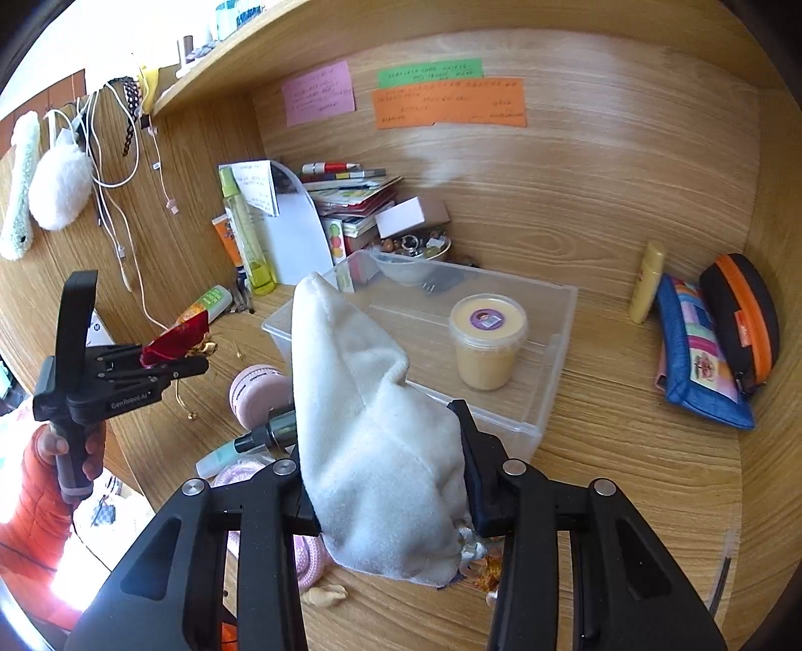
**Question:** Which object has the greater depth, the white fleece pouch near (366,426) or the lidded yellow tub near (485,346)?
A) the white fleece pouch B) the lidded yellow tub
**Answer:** B

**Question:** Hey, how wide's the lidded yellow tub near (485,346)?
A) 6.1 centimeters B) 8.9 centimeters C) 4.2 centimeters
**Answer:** A

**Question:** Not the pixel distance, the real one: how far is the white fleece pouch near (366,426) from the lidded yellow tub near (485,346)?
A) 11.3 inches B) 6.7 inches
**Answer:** B

